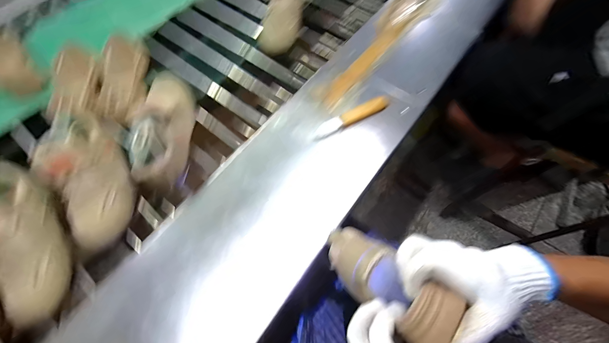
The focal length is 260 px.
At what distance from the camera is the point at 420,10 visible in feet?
2.22

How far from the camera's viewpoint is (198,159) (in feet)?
1.75

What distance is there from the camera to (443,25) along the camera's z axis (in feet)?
1.96

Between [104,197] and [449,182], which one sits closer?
[104,197]

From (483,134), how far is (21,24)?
131.1cm

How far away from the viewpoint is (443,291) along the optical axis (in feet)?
0.93

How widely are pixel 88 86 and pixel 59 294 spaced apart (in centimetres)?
43.3

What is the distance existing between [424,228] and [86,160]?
1.16 m

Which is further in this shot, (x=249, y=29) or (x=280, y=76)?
(x=249, y=29)

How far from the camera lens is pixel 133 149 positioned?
42.4 cm

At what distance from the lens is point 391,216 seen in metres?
1.15

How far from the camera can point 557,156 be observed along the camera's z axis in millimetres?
664

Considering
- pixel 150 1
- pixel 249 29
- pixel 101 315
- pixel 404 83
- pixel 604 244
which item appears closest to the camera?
pixel 101 315

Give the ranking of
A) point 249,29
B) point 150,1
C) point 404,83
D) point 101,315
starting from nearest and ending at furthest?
point 101,315 < point 404,83 < point 249,29 < point 150,1

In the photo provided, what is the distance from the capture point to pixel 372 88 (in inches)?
21.43

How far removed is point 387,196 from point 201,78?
35.31 inches

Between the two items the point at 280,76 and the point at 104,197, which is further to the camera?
the point at 280,76

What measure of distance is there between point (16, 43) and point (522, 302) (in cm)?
117.5

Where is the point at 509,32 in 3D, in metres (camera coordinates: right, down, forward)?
(0.599, -0.405, 0.754)

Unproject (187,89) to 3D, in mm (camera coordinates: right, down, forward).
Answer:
(-263, -185, 582)

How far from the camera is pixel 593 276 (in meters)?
0.30

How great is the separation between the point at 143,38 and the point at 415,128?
3.470 feet

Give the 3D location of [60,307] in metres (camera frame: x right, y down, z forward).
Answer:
(-0.399, 0.222, 0.423)
